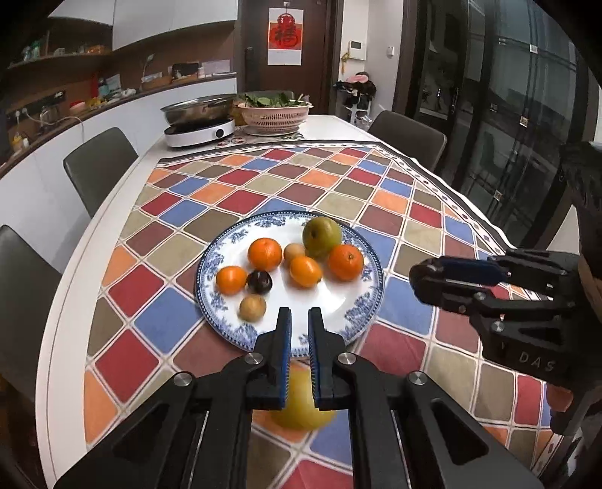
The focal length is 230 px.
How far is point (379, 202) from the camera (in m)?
0.405
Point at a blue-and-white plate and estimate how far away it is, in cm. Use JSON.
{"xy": [340, 301], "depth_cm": 24.4}
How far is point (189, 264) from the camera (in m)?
0.277
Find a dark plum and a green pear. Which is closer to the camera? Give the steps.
Dark plum: at (260, 282), depth ≈ 23.3 cm
Green pear: at (322, 232), depth ≈ 26.6 cm
Depths: 23.3 < 26.6
Closer: dark plum
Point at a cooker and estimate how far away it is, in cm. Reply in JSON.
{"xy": [199, 127], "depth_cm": 58.4}
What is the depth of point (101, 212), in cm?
36.8
